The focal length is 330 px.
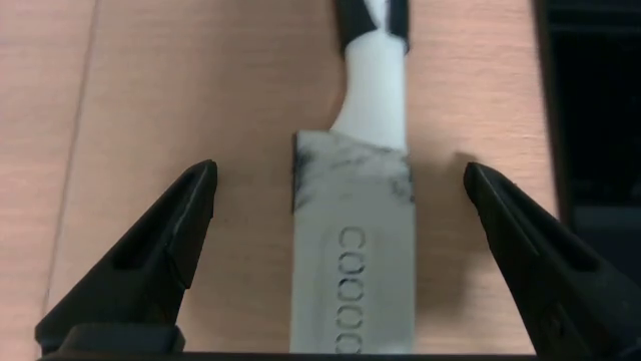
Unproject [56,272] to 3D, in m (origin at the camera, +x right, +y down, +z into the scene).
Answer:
(-0.113, 0.040, 0.140)

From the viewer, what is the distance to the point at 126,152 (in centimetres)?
14.7

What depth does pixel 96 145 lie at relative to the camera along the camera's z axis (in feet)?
0.484

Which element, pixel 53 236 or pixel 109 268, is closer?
pixel 109 268

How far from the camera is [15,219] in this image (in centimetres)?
14.4

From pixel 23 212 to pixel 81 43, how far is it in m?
0.082

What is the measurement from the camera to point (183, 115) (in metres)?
0.147

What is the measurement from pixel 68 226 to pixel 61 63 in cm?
7.6

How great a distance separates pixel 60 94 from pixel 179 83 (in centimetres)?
5.6

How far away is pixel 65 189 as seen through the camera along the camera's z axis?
0.476ft

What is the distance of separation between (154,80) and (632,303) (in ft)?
0.581

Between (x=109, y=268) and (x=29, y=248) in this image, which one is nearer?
(x=109, y=268)

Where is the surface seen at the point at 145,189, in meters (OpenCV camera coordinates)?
(-0.076, 0.004, 0.144)

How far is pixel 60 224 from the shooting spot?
0.143 meters

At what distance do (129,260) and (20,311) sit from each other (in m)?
0.104

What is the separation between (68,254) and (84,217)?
0.67 inches

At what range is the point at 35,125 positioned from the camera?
14.8 centimetres

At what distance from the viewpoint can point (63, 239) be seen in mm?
142

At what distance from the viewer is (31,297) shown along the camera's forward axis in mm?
138

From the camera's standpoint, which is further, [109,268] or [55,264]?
[55,264]

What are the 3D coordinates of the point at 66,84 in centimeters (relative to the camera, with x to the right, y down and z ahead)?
(-11.7, -4.4, 15.0)
